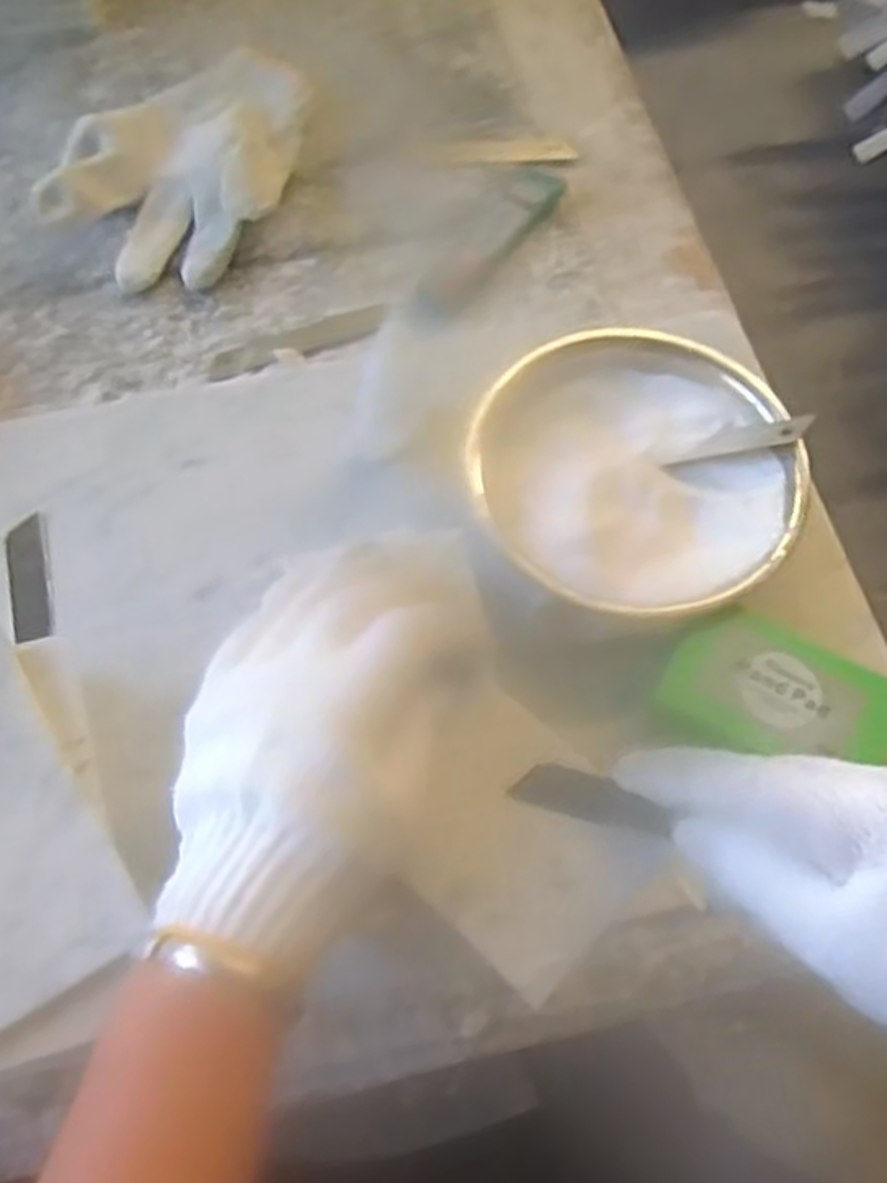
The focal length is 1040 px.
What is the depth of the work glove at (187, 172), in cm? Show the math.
Edges: (290, 66), (119, 288)
Physical size: about 15.7 cm
Size in the image = sqrt((290 - 119)^2 + (288 - 66)^2) = 280 px
Distance from the camera = focal length * physical size / size in the image = 1040 * 15.7 / 280 = 58.3 cm
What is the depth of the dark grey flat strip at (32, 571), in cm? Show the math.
Edges: (24, 518), (37, 641)
Physical size: about 5.7 cm
Size in the image = sqrt((37 - 24)^2 + (641 - 518)^2) = 124 px
Distance from the camera = focal length * physical size / size in the image = 1040 * 5.7 / 124 = 47.8 cm
